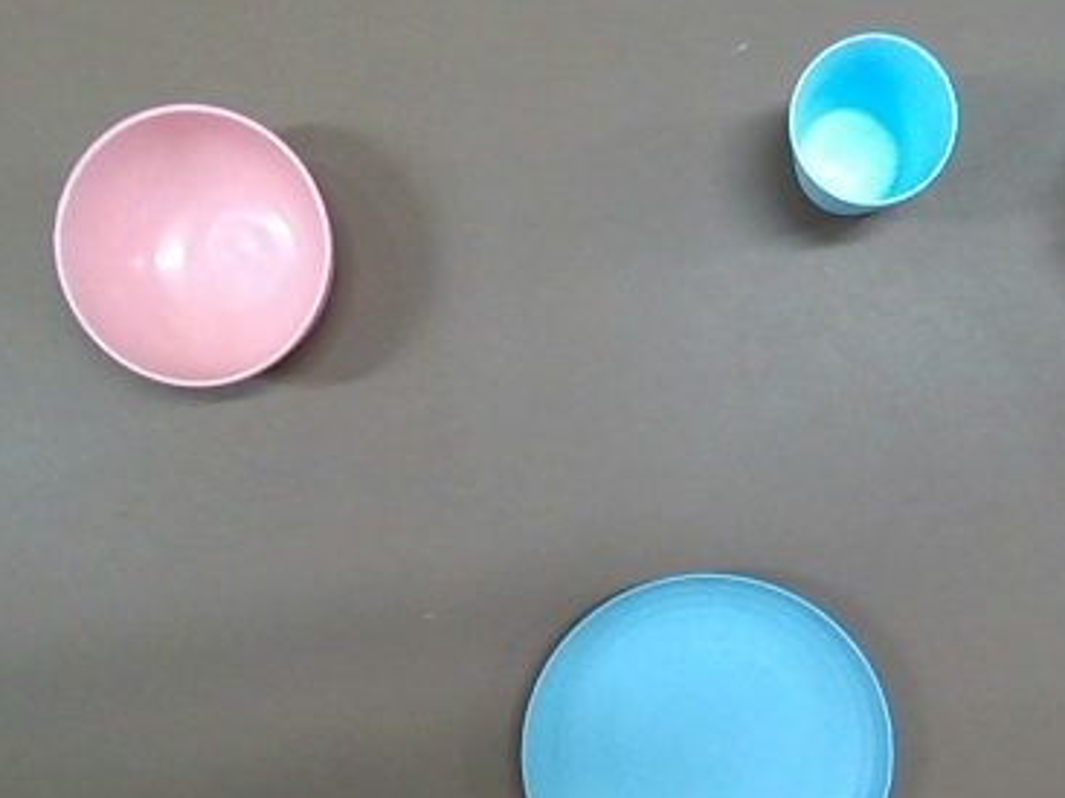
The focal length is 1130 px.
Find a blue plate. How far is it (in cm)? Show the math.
Position in the image: (709, 753)
Opposite edges: (520, 755), (895, 755)
Size in pixels = 895 − 520 = 375 px
Physical size ≈ 20.5 cm
Distance = focal length × physical size / size in pixels = 1130 × 20.5 / 375 = 61.8 cm
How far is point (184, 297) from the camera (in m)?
0.584
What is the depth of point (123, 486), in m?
0.611
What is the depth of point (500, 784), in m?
0.627
